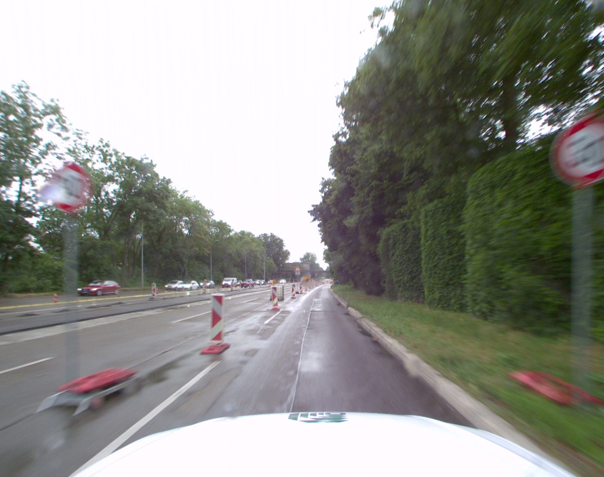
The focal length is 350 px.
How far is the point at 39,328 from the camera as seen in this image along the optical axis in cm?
1172

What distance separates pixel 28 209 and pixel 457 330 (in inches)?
1280

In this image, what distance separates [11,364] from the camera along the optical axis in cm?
652

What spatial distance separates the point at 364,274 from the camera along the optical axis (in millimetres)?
27845

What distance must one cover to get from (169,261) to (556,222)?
187 ft

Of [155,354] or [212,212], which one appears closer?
[155,354]

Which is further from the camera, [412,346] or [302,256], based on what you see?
[302,256]

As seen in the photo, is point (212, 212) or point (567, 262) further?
point (212, 212)

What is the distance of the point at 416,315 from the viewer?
992cm

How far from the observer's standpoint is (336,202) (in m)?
25.3

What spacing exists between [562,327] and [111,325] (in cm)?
1290

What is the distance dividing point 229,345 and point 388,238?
13.7 m

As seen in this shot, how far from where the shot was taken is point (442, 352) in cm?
608

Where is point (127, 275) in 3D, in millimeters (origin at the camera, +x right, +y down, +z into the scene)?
(-24628, 5354, 50500)

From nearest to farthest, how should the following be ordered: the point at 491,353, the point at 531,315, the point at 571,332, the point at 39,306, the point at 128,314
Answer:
1. the point at 491,353
2. the point at 571,332
3. the point at 531,315
4. the point at 128,314
5. the point at 39,306

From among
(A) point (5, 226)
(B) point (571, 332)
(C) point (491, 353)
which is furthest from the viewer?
(A) point (5, 226)

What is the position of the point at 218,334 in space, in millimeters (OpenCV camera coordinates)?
(-1866, 2159, 7863)

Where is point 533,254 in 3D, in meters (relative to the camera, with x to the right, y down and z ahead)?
(5.52, 0.40, 8.22)

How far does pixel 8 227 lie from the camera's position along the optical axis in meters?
27.0

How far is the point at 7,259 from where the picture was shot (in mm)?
29857

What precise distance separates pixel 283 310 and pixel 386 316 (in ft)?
22.7

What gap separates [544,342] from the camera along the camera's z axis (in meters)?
5.90

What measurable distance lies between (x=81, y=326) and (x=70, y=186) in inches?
378
